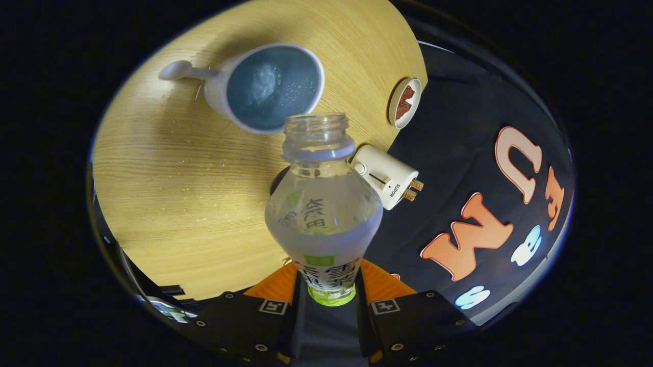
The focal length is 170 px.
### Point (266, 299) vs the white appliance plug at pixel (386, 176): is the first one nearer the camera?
yes

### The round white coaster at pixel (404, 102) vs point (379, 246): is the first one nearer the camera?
yes

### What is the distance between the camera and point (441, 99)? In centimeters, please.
48.5 centimeters

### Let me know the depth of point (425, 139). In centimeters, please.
54.3 centimeters

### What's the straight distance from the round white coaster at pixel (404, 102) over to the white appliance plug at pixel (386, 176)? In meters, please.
0.284 meters

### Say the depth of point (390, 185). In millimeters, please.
351 millimeters

